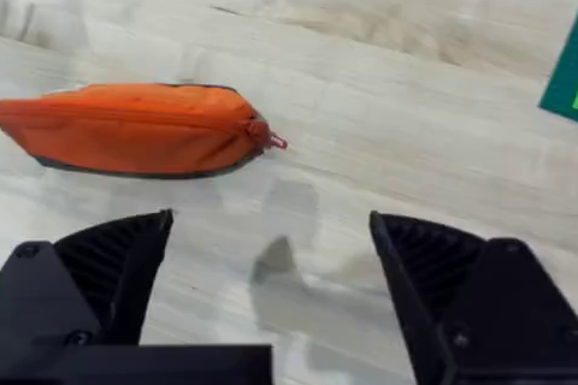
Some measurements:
> If you measured the orange bag with a tape, what would you get along its longest side?
around 23.0 cm
